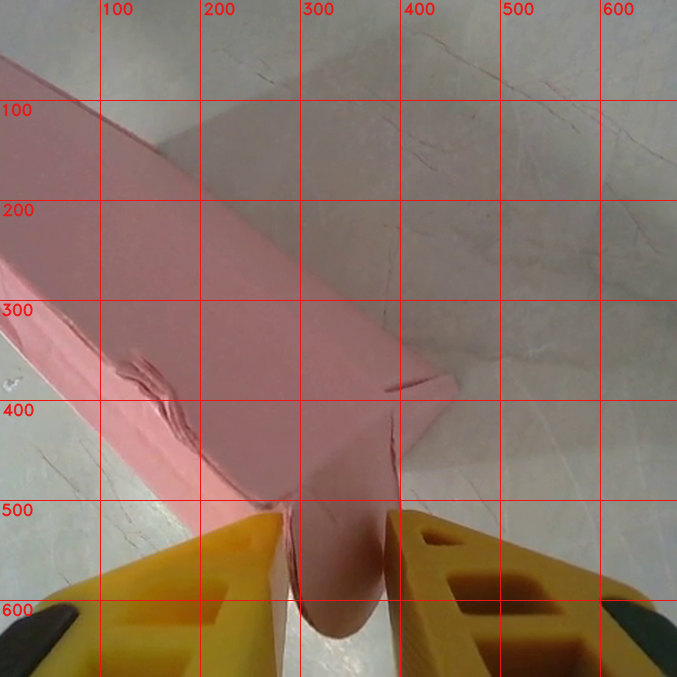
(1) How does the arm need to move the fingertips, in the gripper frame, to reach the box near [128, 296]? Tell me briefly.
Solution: Roughly 3.7 centimetres left, 3.2 centimetres up and 2.7 centimetres forward.
